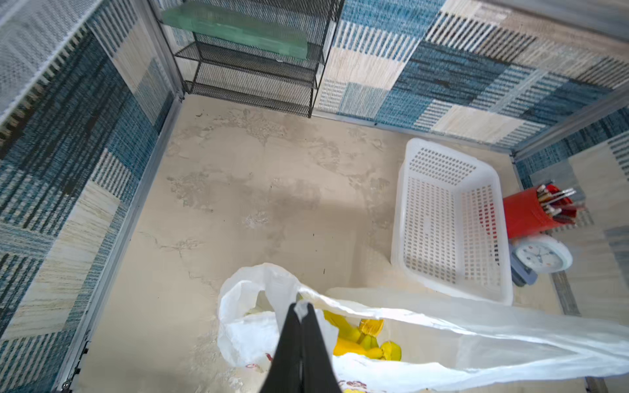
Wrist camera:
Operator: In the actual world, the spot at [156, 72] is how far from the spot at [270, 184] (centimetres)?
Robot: Approx. 41.2 cm
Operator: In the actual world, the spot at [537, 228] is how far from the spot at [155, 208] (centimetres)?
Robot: Approx. 93.4 cm
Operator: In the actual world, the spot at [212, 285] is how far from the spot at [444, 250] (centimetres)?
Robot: Approx. 59.8 cm
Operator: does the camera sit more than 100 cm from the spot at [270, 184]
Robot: No
